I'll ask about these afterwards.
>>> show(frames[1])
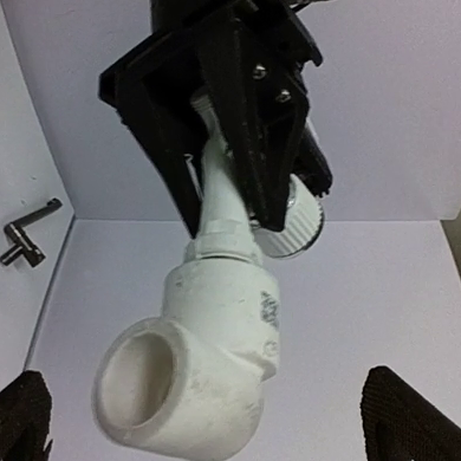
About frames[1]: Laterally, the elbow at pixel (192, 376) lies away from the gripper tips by five millimetres left.
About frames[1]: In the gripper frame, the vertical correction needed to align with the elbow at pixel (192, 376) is thirteen millimetres up.
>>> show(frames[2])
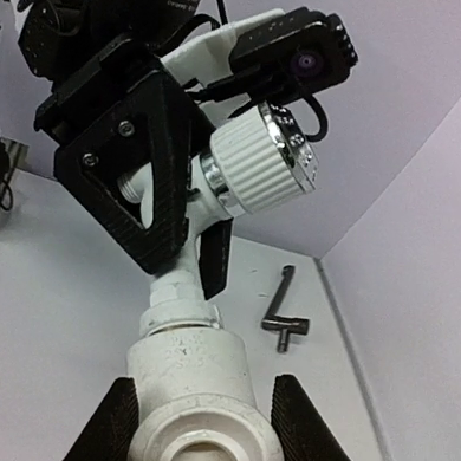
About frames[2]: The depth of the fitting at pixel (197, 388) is eighty-nine millimetres.
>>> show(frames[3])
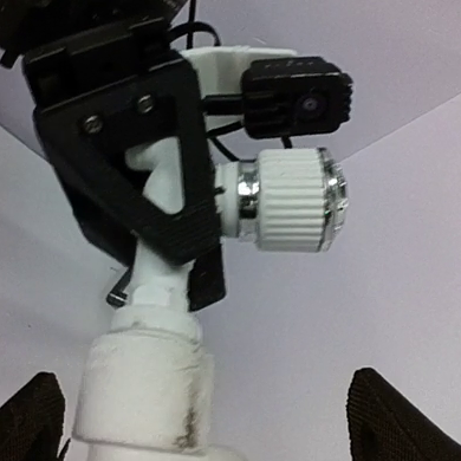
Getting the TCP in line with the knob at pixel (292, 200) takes twenty-six millimetres right and twenty-six millimetres up.
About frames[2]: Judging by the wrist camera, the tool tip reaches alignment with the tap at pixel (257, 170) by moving up.
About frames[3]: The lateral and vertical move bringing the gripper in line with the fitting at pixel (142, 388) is seventeen millimetres left and six millimetres up.
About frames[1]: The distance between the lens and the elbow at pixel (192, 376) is eighty-three millimetres.
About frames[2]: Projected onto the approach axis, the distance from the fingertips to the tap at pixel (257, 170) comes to sixty-two millimetres.
